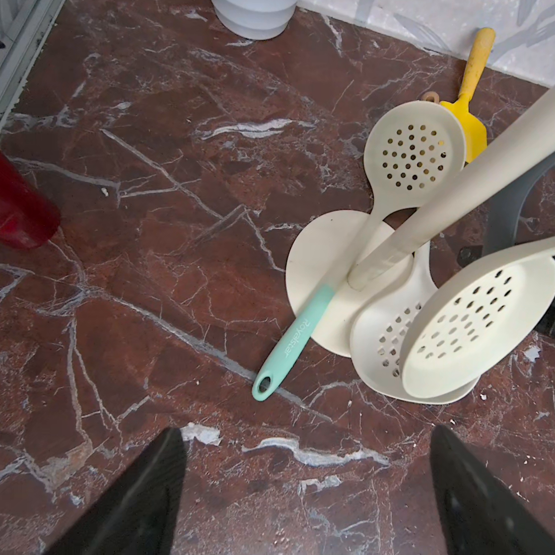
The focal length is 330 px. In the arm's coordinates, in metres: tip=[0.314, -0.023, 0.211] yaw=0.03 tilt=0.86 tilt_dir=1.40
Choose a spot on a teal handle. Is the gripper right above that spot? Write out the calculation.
Teal handle: pixel (287, 351)
Where the gripper would land: (254, 410)
Offset right in the image ≈ 0.023 m
Offset up in the image ≈ 0.043 m
Image right, in the arm's axes = (cos(yaw), sin(yaw)) = (cos(0.03), sin(0.03)) = (1.000, 0.030)
Image up, in the arm's axes = (-sin(yaw), cos(yaw)) = (-0.030, 1.000)
Move = offset right × image right + offset up × image up = 0.023 × (1.000, 0.030) + 0.043 × (-0.030, 1.000) = (0.022, 0.044) m
Goal = tip + move = (0.314, -0.023) + (0.022, 0.044) = (0.336, 0.021) m
Length of the move = √(0.022² + 0.044²) = 0.049 m
Lined up (within 0.02 m)? 0.049 ≥ 0.02, so no
